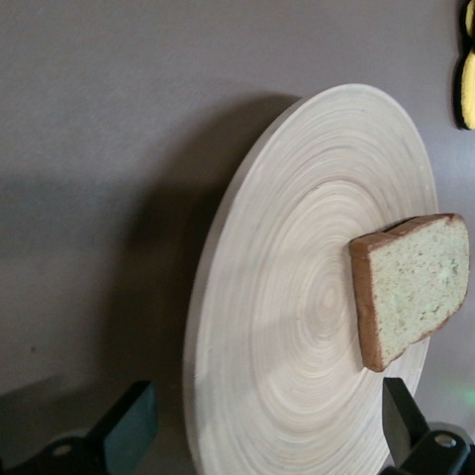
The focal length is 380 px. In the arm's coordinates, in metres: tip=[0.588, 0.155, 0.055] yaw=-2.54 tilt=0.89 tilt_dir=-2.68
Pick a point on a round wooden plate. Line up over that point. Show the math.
Round wooden plate: at (284, 400)
Where the gripper would land: (222, 364)
Offset right in the picture ~ 0.060 m
Offset up in the picture ~ -0.058 m
Picture right, in the arm's axes = (cos(yaw), sin(yaw)) = (cos(-2.54), sin(-2.54)) = (-0.824, -0.566)
Picture up, in the arm's axes = (-sin(yaw), cos(yaw)) = (0.566, -0.824)
Move = offset right * picture right + offset up * picture up = 0.060 * (-0.824, -0.566) + (-0.058) * (0.566, -0.824) = (-0.082, 0.014) m
Target = tip + move = (0.588, 0.155) + (-0.082, 0.014) = (0.506, 0.169) m
Length of the move = sqrt((-0.082)**2 + 0.014**2) = 0.083 m
Lined up already (within 0.02 m)? 0.083 >= 0.02, so no
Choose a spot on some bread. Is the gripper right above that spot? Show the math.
Bread: at (409, 267)
Where the gripper would land: (222, 364)
Offset right in the picture ~ 0.195 m
Offset up in the picture ~ 0.005 m
Picture right, in the arm's axes = (cos(yaw), sin(yaw)) = (cos(-2.54), sin(-2.54)) = (-0.824, -0.566)
Picture up, in the arm's axes = (-sin(yaw), cos(yaw)) = (0.566, -0.824)
Move = offset right * picture right + offset up * picture up = 0.195 * (-0.824, -0.566) + 0.005 * (0.566, -0.824) = (-0.158, -0.114) m
Target = tip + move = (0.588, 0.155) + (-0.158, -0.114) = (0.430, 0.041) m
Length of the move = sqrt((-0.158)**2 + (-0.114)**2) = 0.195 m
Lined up (within 0.02 m)? 0.195 >= 0.02, so no
